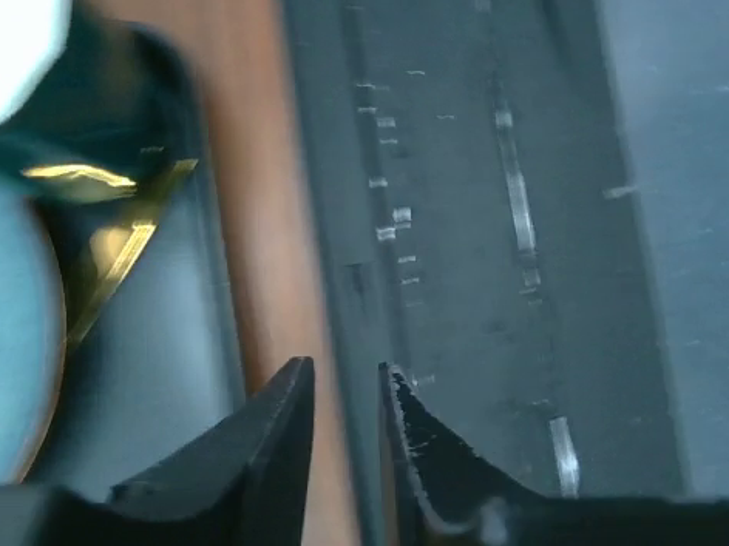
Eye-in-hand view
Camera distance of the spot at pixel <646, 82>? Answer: About 26.4 cm
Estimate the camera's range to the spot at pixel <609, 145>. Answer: About 26.2 cm
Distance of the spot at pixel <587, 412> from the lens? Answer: About 25.5 cm
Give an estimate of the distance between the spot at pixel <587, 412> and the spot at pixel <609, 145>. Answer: About 11.7 cm
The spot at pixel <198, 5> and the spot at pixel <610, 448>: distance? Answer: About 27.6 cm
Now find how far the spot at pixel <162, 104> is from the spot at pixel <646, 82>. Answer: About 22.0 cm
